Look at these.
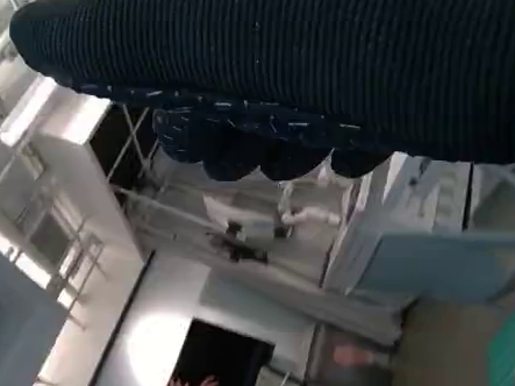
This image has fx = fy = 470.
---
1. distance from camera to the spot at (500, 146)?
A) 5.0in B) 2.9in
B) 2.9in
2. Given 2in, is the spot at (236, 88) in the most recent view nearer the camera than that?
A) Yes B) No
B) No
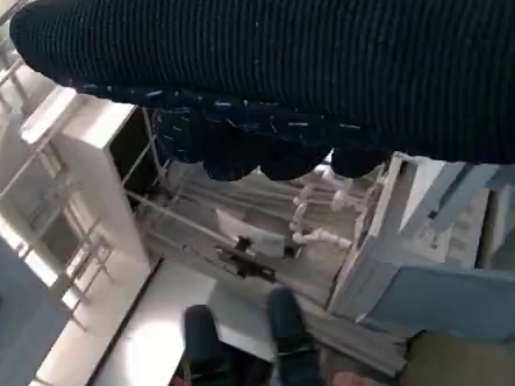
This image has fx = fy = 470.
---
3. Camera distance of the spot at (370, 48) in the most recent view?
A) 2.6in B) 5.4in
A) 2.6in
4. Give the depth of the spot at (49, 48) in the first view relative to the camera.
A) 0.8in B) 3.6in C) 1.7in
B) 3.6in
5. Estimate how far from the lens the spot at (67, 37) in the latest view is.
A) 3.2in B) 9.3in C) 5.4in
A) 3.2in
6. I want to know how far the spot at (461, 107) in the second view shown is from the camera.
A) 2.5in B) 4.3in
A) 2.5in
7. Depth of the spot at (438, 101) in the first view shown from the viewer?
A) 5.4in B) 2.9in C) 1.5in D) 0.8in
B) 2.9in
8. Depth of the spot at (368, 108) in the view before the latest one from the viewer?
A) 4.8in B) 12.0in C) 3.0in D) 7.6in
C) 3.0in
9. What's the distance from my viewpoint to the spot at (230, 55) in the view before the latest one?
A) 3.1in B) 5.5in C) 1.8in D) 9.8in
A) 3.1in
